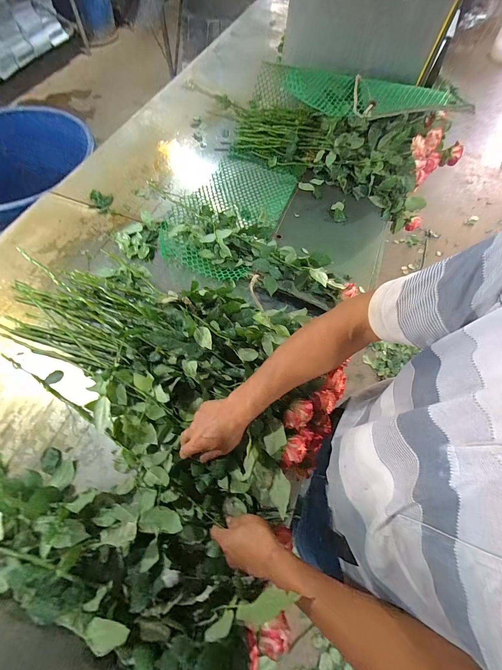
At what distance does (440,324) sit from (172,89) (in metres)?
1.315

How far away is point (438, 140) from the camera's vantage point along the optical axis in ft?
2.549

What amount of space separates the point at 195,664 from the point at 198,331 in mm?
459

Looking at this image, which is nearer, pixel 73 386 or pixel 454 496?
pixel 454 496

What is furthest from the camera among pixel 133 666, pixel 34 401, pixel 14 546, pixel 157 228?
pixel 157 228

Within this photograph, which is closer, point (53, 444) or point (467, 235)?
point (53, 444)

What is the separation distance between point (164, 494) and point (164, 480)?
2.02 inches

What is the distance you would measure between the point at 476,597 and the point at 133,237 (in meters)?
0.885

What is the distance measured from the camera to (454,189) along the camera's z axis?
179.8cm

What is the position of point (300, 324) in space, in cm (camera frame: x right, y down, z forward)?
(9.6, -2.0, 52.2)

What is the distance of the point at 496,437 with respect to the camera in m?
0.197

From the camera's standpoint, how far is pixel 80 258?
28.62 inches

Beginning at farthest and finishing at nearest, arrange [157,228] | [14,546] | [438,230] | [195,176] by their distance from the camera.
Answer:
[438,230]
[195,176]
[157,228]
[14,546]

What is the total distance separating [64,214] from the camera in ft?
2.615

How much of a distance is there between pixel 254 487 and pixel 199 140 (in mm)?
1128

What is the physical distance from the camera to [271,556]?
1.239 feet

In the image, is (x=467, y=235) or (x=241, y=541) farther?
(x=467, y=235)

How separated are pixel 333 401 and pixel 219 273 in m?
0.426

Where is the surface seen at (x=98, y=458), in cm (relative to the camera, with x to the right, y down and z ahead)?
(-30.4, 24.5, 53.7)

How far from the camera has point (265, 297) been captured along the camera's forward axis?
713 mm

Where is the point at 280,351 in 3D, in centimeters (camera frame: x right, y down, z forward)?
(4.6, 2.6, 41.8)

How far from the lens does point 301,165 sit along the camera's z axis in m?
0.942

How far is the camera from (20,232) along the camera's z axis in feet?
2.435
